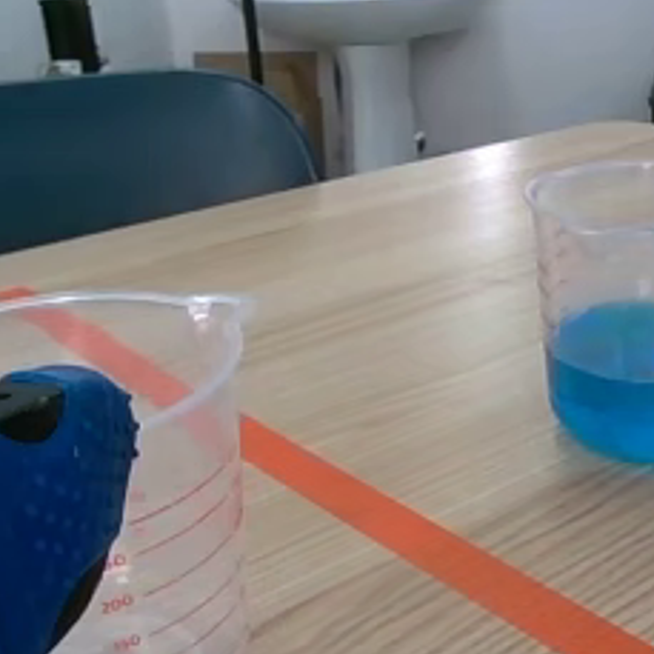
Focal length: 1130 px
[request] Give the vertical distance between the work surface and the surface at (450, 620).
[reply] around 0.0 centimeters
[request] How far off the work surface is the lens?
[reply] around 18.3 centimeters
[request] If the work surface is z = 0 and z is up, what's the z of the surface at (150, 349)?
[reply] around 7.8 centimeters
